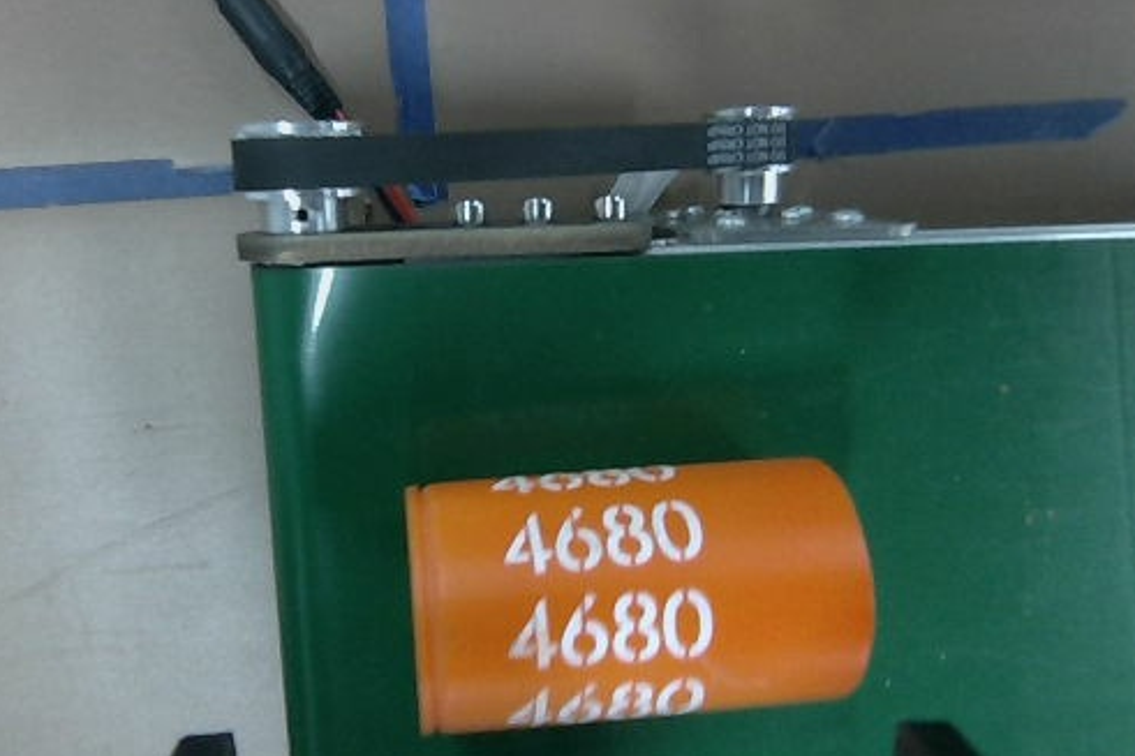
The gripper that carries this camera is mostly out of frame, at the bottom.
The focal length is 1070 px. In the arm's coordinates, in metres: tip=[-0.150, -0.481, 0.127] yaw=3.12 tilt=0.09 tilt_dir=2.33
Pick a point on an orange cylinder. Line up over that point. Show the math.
Orange cylinder: pixel (634, 593)
Where the gripper would land: (536, 672)
Offset right in the image ≈ 0.018 m
Offset up in the image ≈ 0.013 m
Image right, in the arm's axes = (cos(yaw), sin(yaw)) = (cos(3.12), sin(3.12)) = (-1.000, 0.022)
Image up, in the arm's axes = (-sin(yaw), cos(yaw)) = (-0.022, -1.000)
Move = offset right · image right + offset up · image up = 0.018 · (-1.000, 0.022) + 0.013 · (-0.022, -1.000) = (-0.018, -0.013) m
Target = tip + move = (-0.150, -0.481) + (-0.018, -0.013) = (-0.168, -0.494) m
Distance to move = √((-0.018)² + (-0.013)²) = 0.022 m
Already lined up (within 0.02 m)? 0.022 ≥ 0.02, so no
